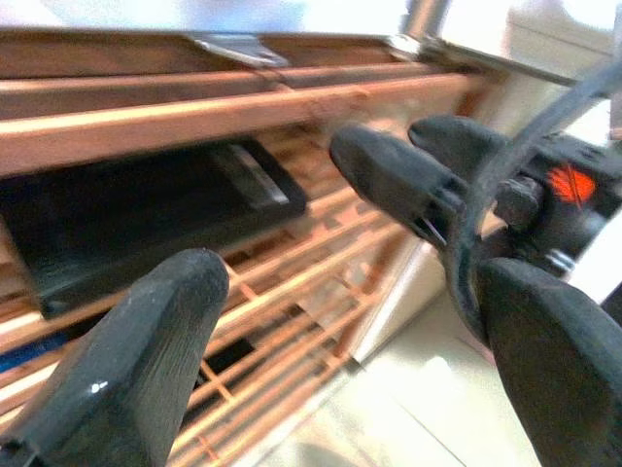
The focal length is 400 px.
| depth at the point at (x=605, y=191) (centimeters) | 12.7 |
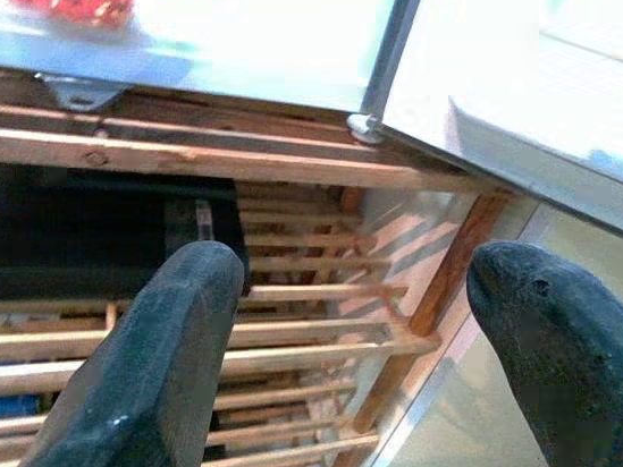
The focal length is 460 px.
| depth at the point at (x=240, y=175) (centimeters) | 27.6 |
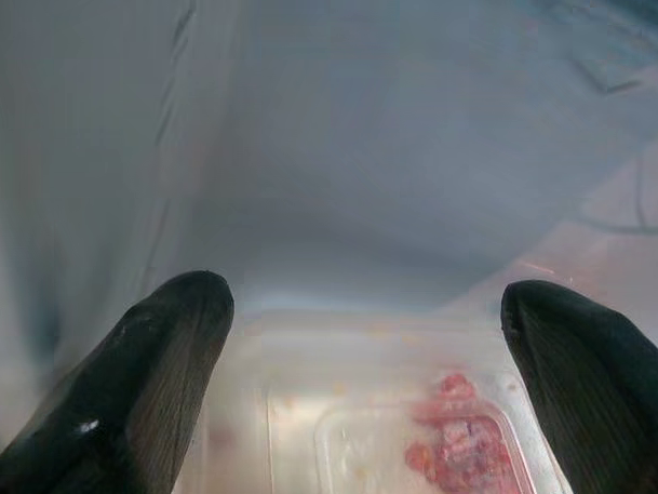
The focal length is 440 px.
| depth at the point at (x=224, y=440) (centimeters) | 22.5 |
